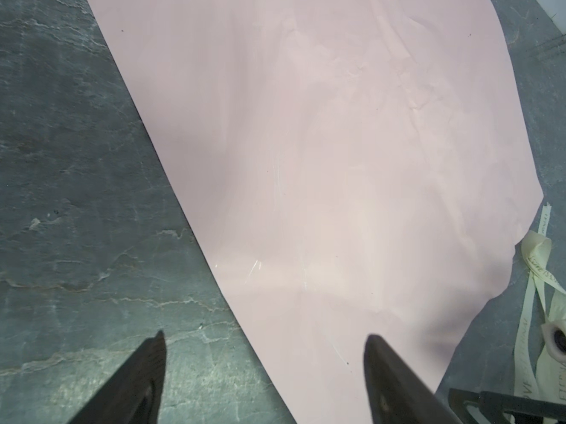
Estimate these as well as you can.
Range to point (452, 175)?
35.7 cm
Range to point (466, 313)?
36.1 cm
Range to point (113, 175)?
16.3 cm
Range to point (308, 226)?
23.9 cm
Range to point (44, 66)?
14.4 cm
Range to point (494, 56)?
43.6 cm
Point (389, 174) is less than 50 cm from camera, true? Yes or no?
yes
